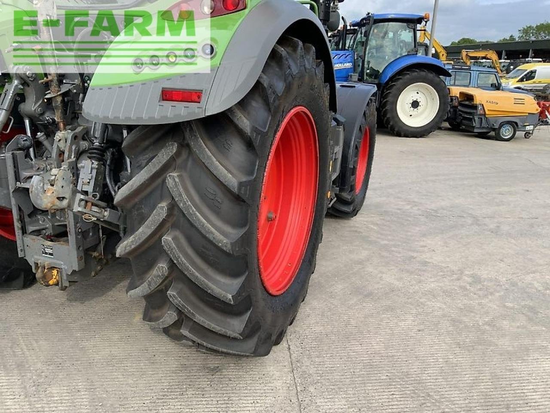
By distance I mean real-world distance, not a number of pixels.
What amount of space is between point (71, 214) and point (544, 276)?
9.86ft

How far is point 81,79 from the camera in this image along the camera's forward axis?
195 centimetres

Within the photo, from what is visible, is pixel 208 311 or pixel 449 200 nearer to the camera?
pixel 208 311

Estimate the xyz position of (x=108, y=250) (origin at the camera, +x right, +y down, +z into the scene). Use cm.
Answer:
(-79, 21, 217)

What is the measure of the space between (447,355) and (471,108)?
8.63 metres

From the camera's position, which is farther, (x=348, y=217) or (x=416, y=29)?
(x=416, y=29)

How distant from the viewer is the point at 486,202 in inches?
193

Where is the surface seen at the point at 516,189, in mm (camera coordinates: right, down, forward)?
(2909, -199, 5504)

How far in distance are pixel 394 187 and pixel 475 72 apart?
25.5 ft

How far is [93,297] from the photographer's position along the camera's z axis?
8.49ft

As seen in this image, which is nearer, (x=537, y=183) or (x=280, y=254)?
(x=280, y=254)

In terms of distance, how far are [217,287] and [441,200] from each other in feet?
12.8

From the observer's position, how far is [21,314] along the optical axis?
7.86 feet

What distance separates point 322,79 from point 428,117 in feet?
27.3

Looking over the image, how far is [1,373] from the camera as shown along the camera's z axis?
6.48 ft

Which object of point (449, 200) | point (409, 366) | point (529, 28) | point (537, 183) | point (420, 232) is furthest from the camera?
point (529, 28)

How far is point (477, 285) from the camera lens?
298 cm

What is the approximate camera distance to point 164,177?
5.07 feet

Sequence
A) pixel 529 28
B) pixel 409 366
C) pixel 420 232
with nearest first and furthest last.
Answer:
pixel 409 366, pixel 420 232, pixel 529 28

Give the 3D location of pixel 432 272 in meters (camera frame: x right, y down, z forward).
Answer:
(1.08, 0.45, 3.14)

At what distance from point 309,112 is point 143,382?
1395mm

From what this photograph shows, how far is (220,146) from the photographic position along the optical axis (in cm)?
155

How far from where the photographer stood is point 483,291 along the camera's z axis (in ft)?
9.53
